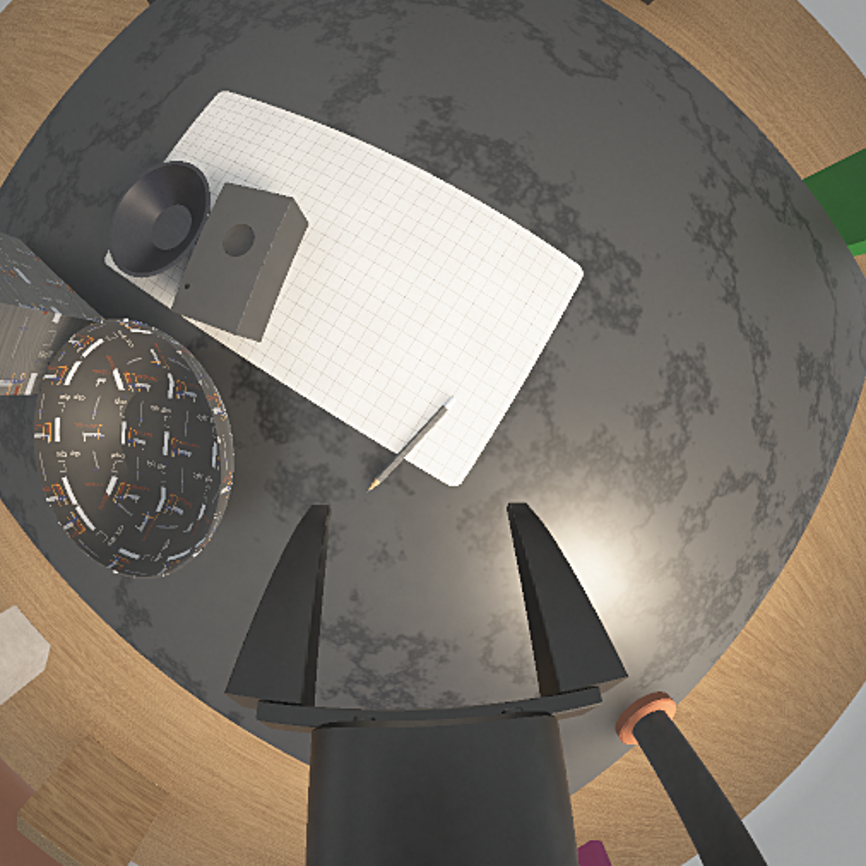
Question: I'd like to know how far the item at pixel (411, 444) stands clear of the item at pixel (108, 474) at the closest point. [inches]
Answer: 4.8 in.

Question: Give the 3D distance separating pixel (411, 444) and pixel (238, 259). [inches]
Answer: 8.6 in.

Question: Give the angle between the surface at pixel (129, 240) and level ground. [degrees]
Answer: 43°.

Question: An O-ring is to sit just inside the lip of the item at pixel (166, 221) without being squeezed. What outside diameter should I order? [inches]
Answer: 4.7 in.

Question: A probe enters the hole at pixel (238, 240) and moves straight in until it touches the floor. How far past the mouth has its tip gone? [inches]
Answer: 0.3 in.

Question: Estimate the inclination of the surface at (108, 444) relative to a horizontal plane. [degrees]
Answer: 44°.

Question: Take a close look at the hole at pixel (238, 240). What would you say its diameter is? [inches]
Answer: 1.2 in.

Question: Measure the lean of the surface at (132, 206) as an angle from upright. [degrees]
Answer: 46°.

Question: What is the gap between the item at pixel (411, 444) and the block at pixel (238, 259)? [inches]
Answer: 6.5 in.

